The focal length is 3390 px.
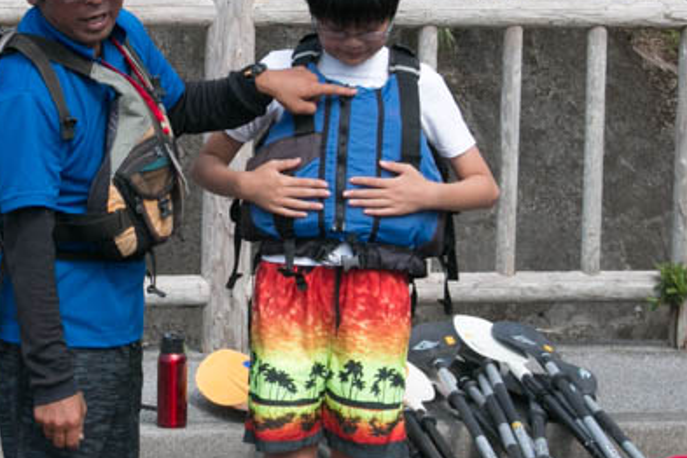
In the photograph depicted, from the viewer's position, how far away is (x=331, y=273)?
810 cm

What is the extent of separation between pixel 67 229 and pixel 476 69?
14490 millimetres

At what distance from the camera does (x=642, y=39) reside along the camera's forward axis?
2318cm

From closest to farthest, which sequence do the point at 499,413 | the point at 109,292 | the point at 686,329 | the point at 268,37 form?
the point at 109,292, the point at 499,413, the point at 686,329, the point at 268,37

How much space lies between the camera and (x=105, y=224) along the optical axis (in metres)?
7.35

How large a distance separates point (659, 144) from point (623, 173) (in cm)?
52

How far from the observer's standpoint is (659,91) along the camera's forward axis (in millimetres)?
22376

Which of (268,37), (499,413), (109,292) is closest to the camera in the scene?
(109,292)

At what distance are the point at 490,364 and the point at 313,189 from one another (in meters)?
4.06

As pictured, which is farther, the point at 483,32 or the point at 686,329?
the point at 483,32

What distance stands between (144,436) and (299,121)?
388 centimetres

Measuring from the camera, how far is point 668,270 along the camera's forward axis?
15.6 metres

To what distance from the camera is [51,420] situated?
7.20 meters

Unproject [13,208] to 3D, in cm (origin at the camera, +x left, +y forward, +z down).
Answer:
(69, 707, -4)

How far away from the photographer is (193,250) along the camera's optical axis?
62.2 ft

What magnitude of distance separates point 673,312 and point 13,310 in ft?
28.2

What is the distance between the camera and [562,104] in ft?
70.2

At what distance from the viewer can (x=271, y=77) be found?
8.01 m

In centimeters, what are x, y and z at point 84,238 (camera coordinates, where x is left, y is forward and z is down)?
(56, 738, 2)

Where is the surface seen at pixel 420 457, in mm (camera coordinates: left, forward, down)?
(-249, 11072, 742)

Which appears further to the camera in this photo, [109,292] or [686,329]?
[686,329]

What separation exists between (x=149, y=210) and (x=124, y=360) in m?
0.42

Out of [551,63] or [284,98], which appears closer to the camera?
[284,98]
